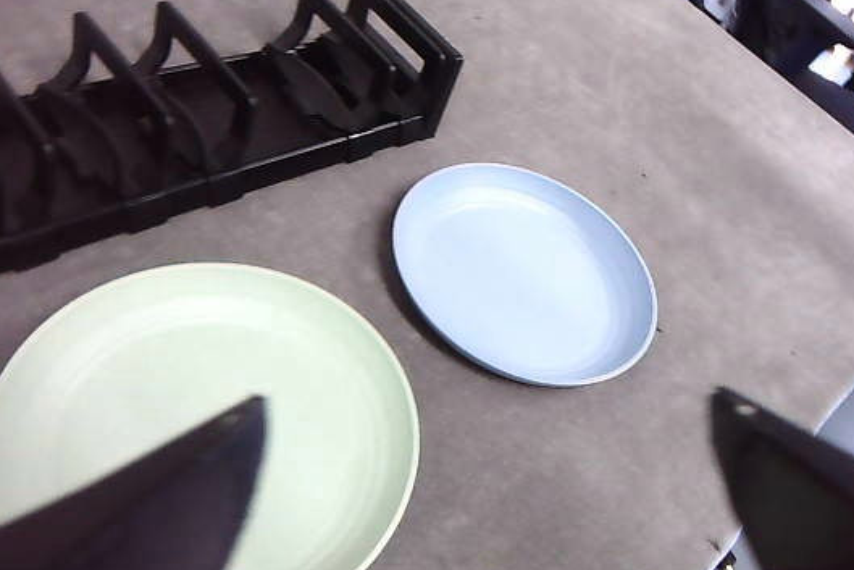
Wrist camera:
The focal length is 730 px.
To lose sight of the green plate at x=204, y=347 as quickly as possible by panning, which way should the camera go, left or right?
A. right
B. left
A
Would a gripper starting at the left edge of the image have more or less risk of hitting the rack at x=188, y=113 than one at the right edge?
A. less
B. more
B
